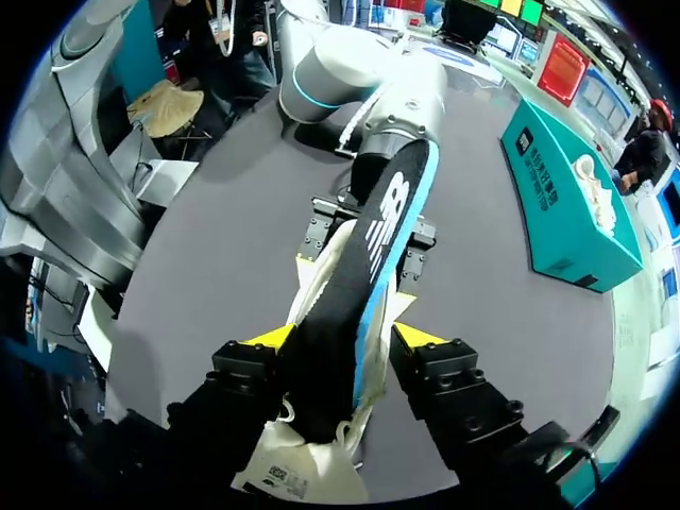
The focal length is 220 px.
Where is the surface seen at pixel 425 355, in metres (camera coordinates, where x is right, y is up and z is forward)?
(0.031, -0.042, 0.074)

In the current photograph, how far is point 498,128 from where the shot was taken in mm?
456

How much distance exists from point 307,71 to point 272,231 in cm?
21.9

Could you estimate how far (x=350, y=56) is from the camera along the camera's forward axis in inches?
7.83

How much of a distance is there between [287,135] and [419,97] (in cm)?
26.2

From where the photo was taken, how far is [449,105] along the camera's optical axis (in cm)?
48.3

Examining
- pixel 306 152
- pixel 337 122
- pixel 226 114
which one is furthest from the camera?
pixel 226 114

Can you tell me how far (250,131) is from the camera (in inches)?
15.62

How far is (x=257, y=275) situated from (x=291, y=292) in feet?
0.16

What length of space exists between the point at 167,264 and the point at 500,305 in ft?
1.57

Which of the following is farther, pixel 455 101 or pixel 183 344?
pixel 455 101

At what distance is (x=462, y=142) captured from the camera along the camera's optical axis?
39.6 cm

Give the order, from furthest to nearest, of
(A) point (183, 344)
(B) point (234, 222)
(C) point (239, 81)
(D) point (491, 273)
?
(C) point (239, 81) → (B) point (234, 222) → (D) point (491, 273) → (A) point (183, 344)

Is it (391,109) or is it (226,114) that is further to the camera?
(226,114)

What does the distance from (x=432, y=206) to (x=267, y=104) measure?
0.45 meters

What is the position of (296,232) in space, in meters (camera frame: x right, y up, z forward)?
(-0.062, 0.016, 0.287)

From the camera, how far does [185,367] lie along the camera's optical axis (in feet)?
0.65

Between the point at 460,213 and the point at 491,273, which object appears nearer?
the point at 491,273

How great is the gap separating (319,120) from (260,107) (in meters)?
0.23

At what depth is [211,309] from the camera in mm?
236

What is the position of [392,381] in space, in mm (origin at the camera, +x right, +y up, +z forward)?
(51, -147, 204)

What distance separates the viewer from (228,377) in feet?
0.22

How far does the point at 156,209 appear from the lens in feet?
1.94
